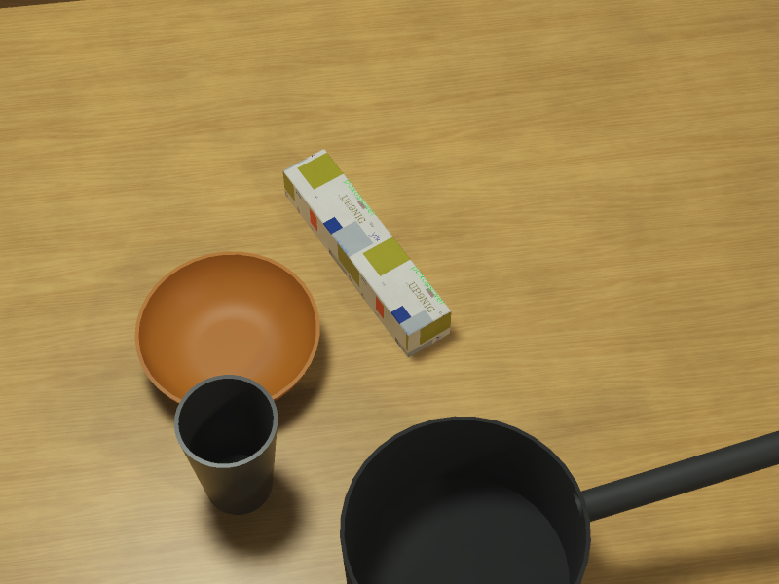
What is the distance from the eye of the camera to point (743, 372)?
4.009 feet

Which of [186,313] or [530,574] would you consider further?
[186,313]

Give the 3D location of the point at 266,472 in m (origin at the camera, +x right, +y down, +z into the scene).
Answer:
(-0.088, 0.129, 1.113)

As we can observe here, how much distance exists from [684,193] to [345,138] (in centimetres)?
29.2

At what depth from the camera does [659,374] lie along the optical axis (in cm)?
122.1

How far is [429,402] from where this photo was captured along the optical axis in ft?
3.97

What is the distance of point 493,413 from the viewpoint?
1.20 metres

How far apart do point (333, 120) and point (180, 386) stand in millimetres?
290

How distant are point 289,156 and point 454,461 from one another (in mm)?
329

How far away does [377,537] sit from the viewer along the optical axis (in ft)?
3.76

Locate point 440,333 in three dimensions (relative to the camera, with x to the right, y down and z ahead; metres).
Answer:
(0.040, 0.033, 1.229)

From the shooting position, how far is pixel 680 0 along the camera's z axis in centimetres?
141.9

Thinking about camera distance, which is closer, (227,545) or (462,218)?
(227,545)

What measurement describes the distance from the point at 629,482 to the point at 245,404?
27.8cm

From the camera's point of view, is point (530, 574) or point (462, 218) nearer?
point (530, 574)

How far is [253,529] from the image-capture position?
45.48 inches

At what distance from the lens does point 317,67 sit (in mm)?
1380
